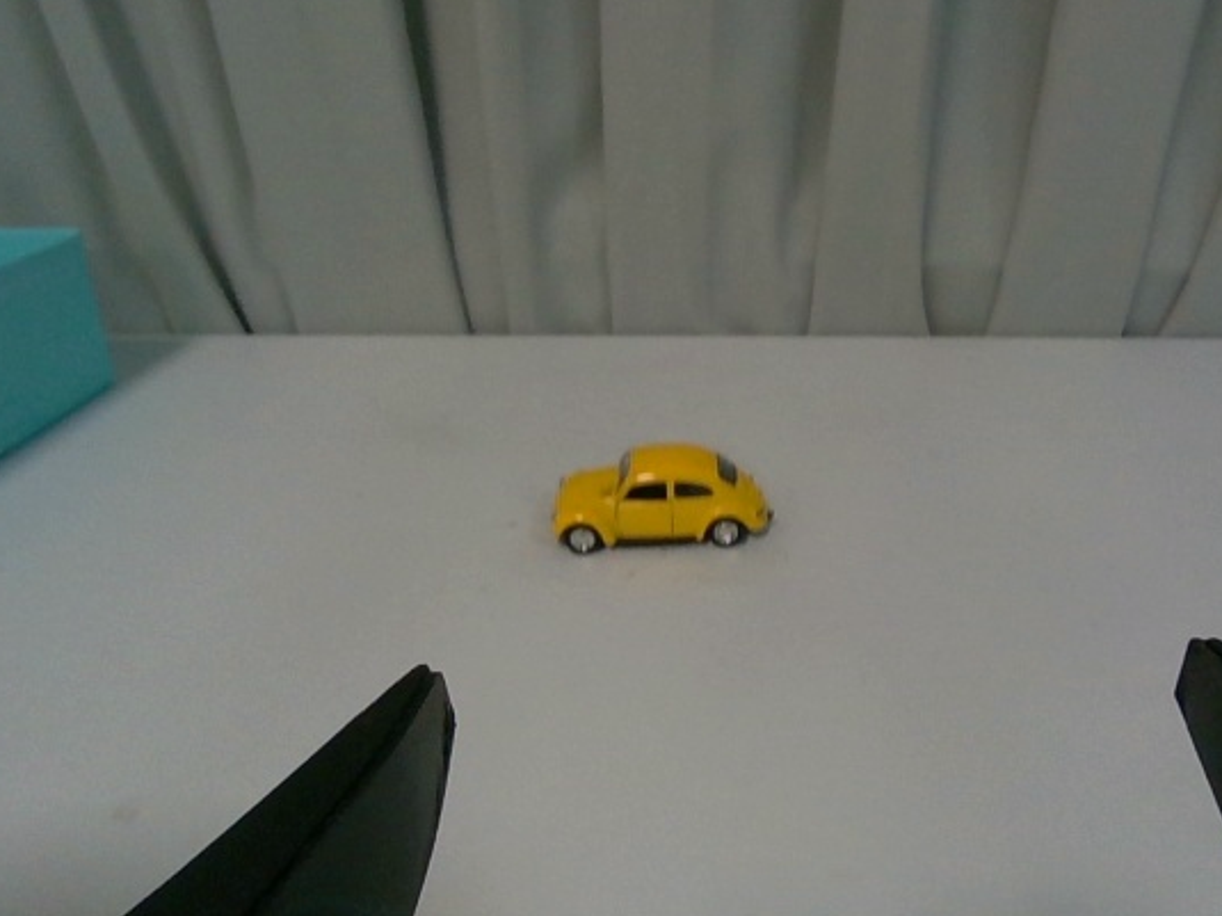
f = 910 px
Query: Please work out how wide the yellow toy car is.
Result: 49 mm.
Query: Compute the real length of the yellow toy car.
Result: 104 mm.
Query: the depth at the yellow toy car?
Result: 458 mm.
